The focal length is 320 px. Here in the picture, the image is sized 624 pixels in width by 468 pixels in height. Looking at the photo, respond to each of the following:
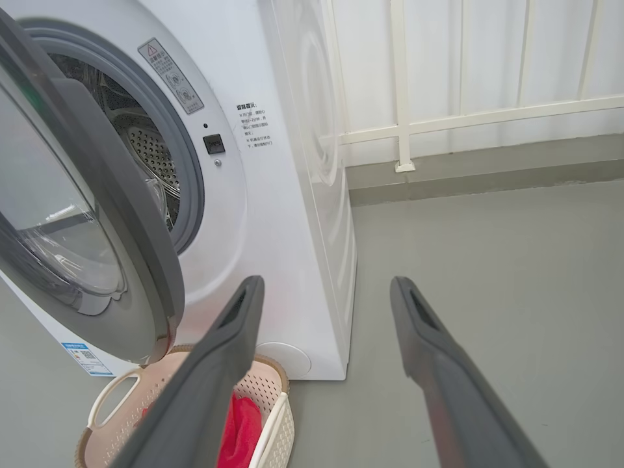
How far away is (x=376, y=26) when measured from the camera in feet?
3.415

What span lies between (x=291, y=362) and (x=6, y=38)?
51.5 cm

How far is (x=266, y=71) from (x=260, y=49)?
0.065 ft

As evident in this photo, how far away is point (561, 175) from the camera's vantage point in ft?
3.513

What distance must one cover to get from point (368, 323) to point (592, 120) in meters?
1.204

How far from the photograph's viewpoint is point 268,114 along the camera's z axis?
0.335 meters

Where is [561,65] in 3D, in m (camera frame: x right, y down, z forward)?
(0.850, -0.575, 1.038)

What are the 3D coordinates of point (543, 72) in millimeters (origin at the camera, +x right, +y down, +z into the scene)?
(797, -557, 1058)

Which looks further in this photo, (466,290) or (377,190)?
(377,190)

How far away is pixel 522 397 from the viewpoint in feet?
1.588

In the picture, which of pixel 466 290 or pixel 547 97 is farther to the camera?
pixel 547 97

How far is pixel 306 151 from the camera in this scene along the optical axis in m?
0.403

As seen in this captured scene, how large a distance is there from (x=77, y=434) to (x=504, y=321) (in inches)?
33.81

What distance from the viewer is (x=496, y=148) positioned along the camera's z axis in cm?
124.1

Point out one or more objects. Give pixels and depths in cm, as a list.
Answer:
- door [115, 214]: 24.0 cm

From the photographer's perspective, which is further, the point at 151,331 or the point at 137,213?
the point at 151,331

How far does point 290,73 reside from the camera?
0.362 meters

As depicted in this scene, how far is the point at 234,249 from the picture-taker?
452 mm
